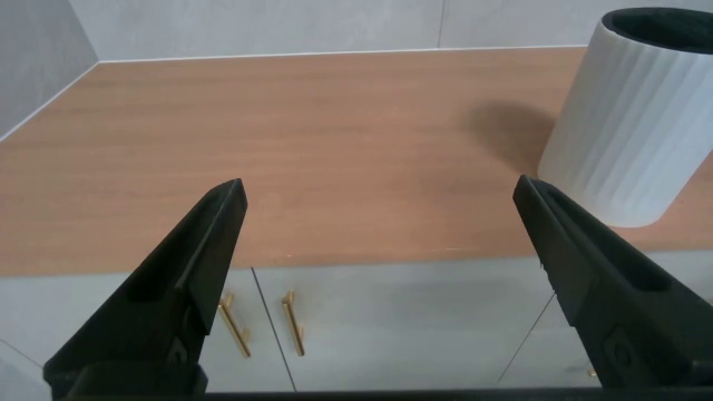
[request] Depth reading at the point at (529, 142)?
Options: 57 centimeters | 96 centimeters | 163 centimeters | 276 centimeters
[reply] 57 centimeters
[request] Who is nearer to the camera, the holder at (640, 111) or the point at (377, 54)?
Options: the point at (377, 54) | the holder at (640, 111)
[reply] the holder at (640, 111)
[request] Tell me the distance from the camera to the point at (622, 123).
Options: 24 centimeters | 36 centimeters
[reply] 36 centimeters
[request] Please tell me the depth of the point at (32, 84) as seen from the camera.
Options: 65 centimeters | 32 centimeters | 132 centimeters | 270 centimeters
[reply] 65 centimeters
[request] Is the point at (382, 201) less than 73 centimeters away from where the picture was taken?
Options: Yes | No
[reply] Yes
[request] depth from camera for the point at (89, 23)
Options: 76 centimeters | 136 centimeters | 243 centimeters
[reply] 76 centimeters
